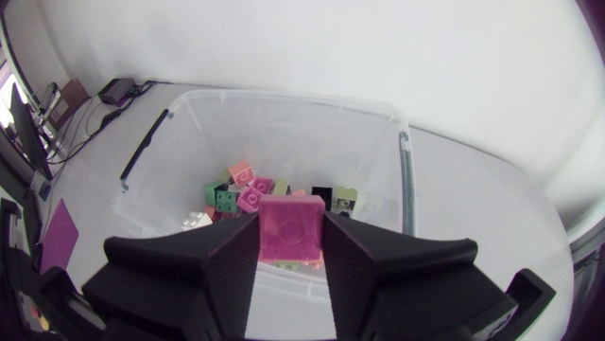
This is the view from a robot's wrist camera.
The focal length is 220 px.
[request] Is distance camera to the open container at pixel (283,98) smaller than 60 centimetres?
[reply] yes
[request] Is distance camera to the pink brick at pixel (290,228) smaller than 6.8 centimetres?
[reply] no
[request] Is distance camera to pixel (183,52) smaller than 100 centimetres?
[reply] yes
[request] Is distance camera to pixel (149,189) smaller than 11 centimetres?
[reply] no
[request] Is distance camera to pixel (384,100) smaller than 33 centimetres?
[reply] no
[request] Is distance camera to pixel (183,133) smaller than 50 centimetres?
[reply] yes
